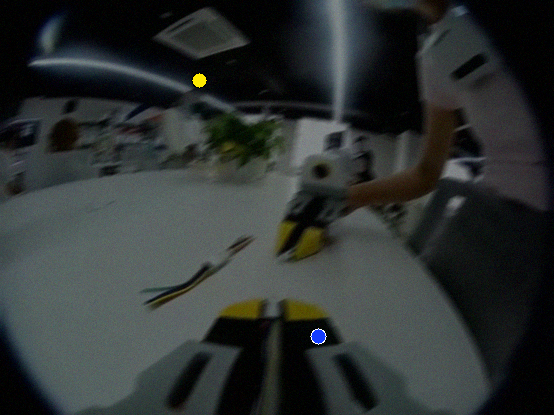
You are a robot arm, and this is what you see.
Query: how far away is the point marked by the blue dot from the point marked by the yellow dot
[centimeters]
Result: 506.9cm
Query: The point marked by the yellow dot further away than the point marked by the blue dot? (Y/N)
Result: Y
